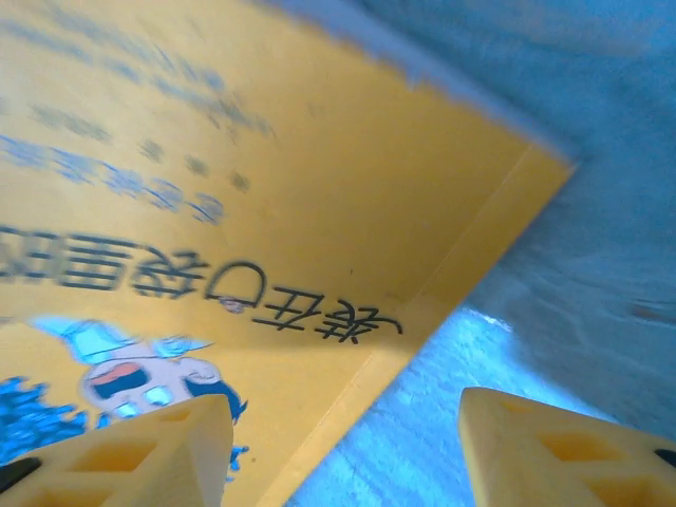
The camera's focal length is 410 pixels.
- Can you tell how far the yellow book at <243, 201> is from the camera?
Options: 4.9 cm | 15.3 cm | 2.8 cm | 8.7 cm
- 8.7 cm
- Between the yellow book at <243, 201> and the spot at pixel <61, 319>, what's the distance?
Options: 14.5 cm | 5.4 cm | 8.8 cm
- 5.4 cm
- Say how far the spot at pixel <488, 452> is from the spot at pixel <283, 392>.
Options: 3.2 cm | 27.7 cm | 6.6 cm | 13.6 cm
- 6.6 cm
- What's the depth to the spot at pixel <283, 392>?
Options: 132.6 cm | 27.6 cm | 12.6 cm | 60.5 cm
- 12.6 cm
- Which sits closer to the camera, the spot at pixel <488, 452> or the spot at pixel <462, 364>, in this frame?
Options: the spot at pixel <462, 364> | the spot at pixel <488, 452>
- the spot at pixel <488, 452>
